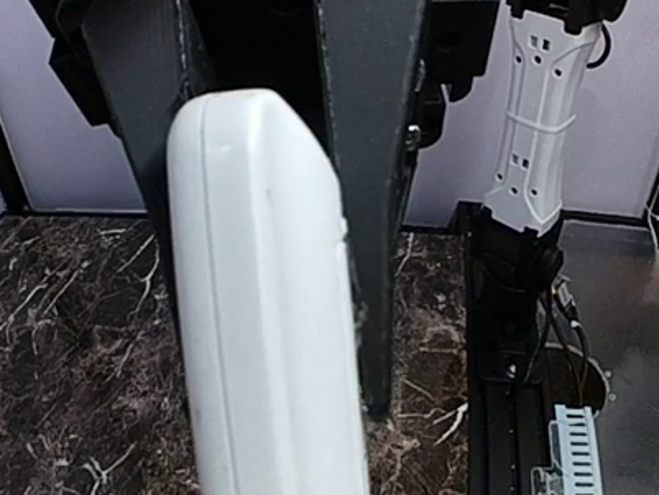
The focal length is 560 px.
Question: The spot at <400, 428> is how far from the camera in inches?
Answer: 19.7 inches

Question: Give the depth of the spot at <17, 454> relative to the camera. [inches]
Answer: 18.7 inches

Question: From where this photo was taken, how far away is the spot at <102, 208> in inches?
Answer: 34.6 inches

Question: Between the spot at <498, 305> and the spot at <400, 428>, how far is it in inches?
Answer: 6.6 inches

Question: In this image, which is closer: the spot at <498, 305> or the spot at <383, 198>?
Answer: The spot at <383, 198>

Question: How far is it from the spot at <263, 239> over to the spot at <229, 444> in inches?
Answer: 1.0 inches

